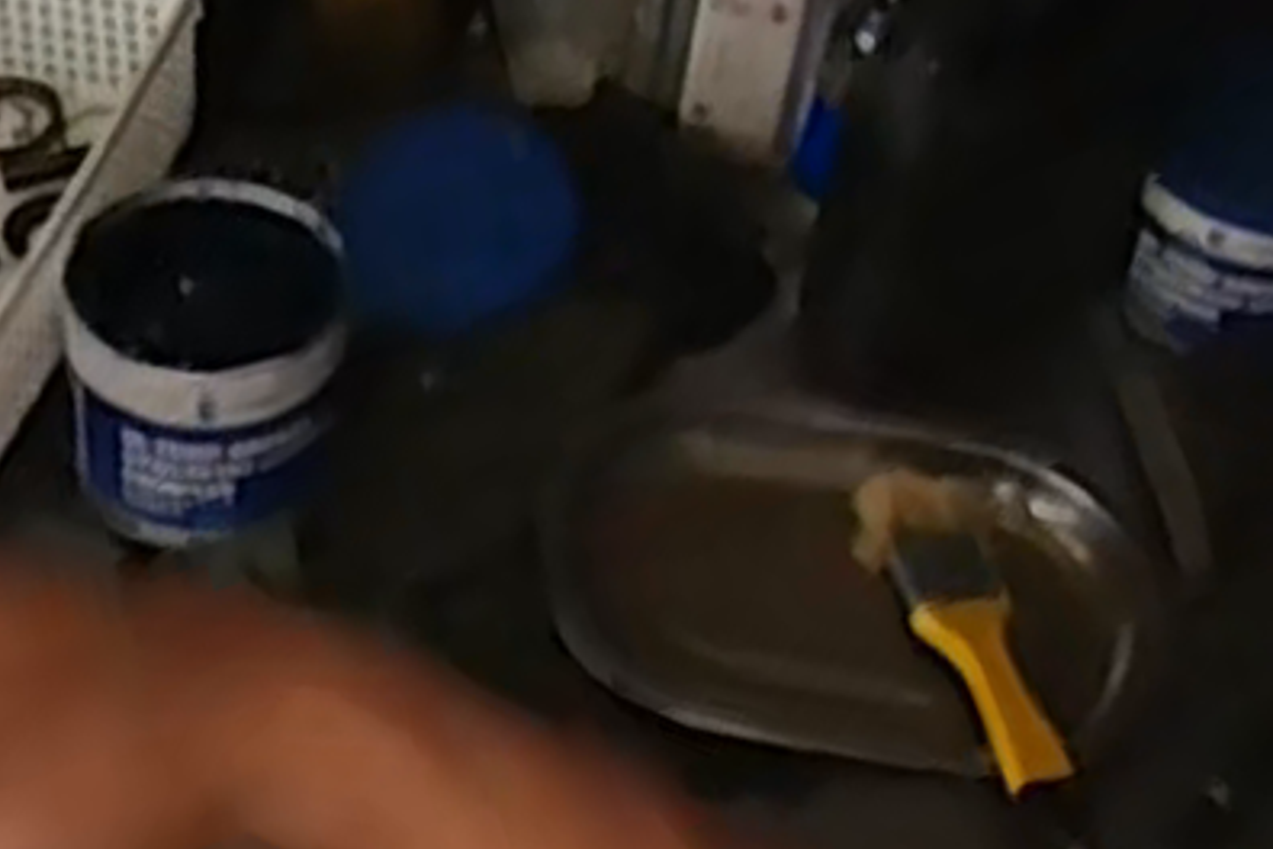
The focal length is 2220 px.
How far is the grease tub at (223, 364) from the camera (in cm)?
80.3
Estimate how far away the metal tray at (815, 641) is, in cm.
79.4
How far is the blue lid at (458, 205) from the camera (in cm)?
92.5
